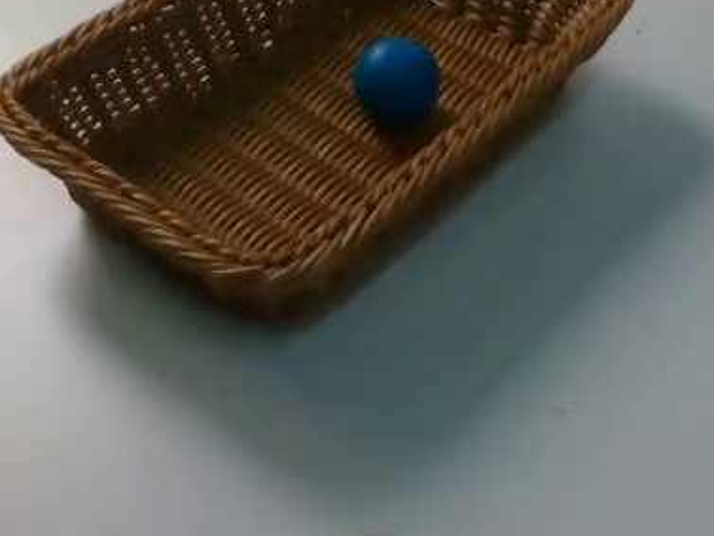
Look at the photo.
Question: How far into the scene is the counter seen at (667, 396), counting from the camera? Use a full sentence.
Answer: Seen from the camera, the counter seen at (667, 396) lies at a depth of 50.0 centimeters.

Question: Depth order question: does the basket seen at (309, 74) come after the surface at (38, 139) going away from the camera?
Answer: Yep

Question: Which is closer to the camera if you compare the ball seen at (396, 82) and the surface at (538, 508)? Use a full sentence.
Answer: Of the ball seen at (396, 82) and the surface at (538, 508), nearest the camera position is the surface at (538, 508).

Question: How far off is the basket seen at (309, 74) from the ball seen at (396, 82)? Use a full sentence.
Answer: The vector from the ball seen at (396, 82) to the basket seen at (309, 74) has a length of 7.6 centimeters.

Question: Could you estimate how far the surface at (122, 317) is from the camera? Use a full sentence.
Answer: The surface at (122, 317) appears at a camera distance of 52.9 centimeters.

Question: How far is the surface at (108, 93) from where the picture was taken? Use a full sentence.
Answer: From where the picture was taken, the surface at (108, 93) is about 58.1 centimeters away.

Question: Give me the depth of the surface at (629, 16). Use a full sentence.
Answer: As far as I can tell, the surface at (629, 16) is 69.5 centimeters from the camera.

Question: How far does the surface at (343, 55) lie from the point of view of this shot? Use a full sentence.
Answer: The range from the camera to the surface at (343, 55) is 64.8 centimeters.

